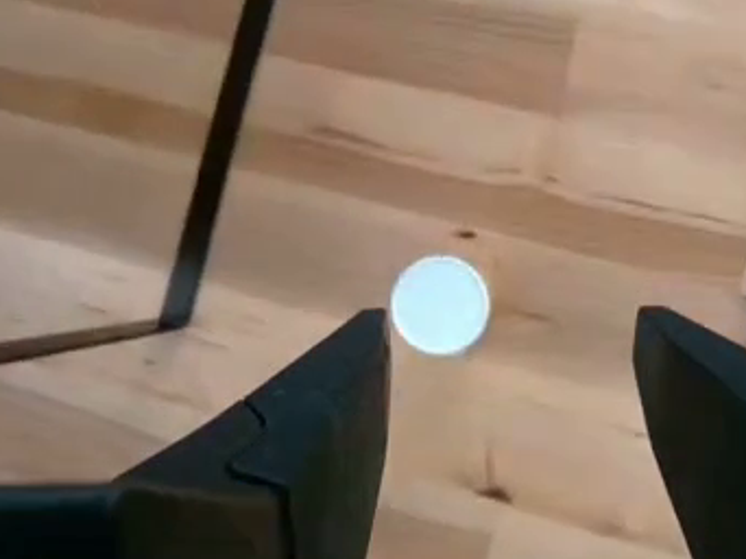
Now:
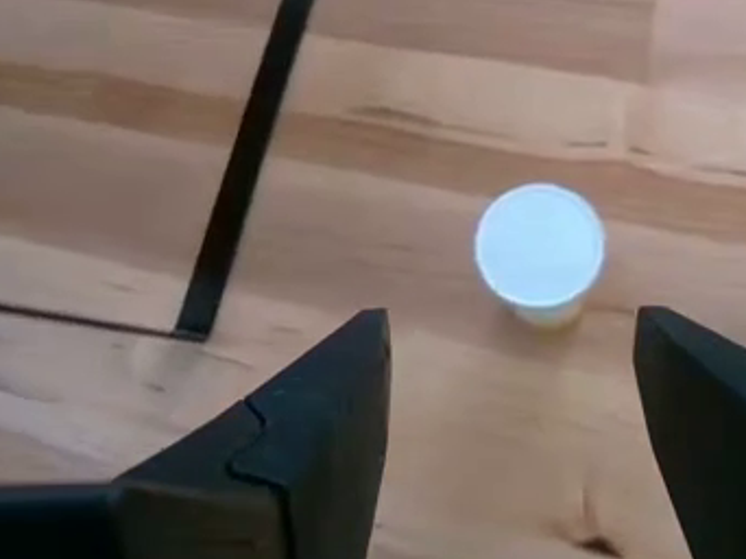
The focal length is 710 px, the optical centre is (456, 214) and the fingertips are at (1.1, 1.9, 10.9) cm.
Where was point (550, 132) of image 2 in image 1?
[474, 157]
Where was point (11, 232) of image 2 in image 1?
[13, 225]
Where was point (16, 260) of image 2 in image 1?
[19, 250]
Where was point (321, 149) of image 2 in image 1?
[278, 163]
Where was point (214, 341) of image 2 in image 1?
[194, 326]
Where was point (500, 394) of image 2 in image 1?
[424, 376]
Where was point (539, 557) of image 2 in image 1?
[447, 500]
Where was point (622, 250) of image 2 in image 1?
[528, 264]
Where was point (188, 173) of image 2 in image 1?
[164, 180]
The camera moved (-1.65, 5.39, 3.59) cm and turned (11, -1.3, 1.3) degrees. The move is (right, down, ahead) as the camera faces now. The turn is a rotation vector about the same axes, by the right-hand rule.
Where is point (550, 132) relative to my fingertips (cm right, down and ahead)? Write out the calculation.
In image 1: (474, 157)
Lens distortion: small
Corrected for the turn = (474, 157) rotated by (-11, 1.3, -1.3) degrees = (491, 293)
Parallax in y = 293 - 132 = 161 px
Pixels from centre = 293 - 214 = 79 px
Depth = (focal length * move down - pixels from centre * move ahead) / parallax = (710 * 5.39 - 79 * 3.59) / 161 = (3826.9 - 283.61) / 161 = 3543.29 / 161 = 22.0 cm
Right of the camera = (x - centre x) * depth / focal length = (550 - 456) * 22.0 / 710 = 2.9 cm
Down from the camera = (y - centre y) * depth / focal length = (132 - 214) * 22.0 / 710 = -2.5 cm
Offset = (right, down, depth) - fingertips = (2.9, -2.5, 22.0) - (1.1, 1.9, 10.9) = (1.8, -4.4, 11.1) cm
Between the fingers? no
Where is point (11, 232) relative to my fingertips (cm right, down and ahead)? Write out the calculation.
In image 1: (13, 225)
Lens distortion: small
Corrected for the turn = (13, 225) rotated by (-11, 1.3, -1.3) degrees = (27, 372)
Parallax in y = 372 - 232 = 140 px
Pixels from centre = 372 - 214 = 158 px
Depth = (focal length * move down - pixels from centre * move ahead) / parallax = (710 * 5.39 - 158 * 3.59) / 140 = (3826.9 - 567.22) / 140 = 3259.68 / 140 = 23.3 cm
Right of the camera ≈ -14.8 cm
Down from the camera ≈ 0.6 cm
Offset = (right, down, depth) - fingertips = (-14.8, 0.6, 23.3) - (1.1, 1.9, 10.9) = (-15.9, -1.3, 12.4) cm
Between the fingers? no
